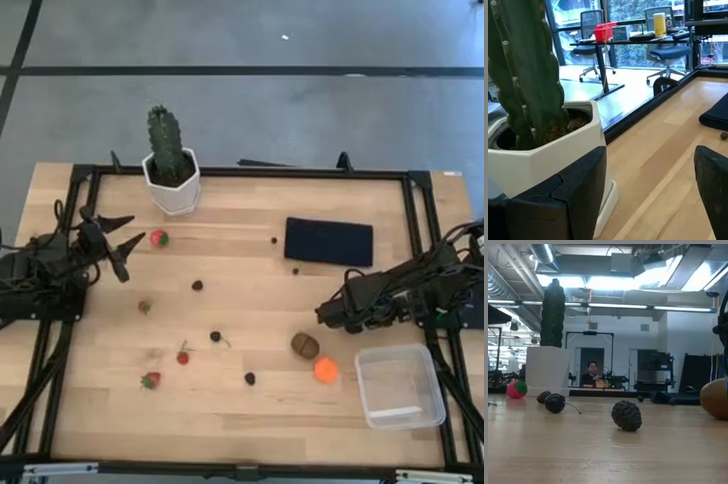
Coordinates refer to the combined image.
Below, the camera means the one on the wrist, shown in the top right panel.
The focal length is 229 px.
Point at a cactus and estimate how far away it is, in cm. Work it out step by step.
Pixel: (517, 59)
Edge pixels: (488, 71), (552, 49)
Apparent size = √((552 - 488)² + (71 - 49)²) = 68 px
True size ≈ 6.5 cm
Depth = focal length · true size / apparent size = 229 · 6.5 / 68 = 21.9 cm
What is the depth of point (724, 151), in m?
0.398
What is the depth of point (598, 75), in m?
3.582
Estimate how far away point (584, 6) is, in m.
3.774
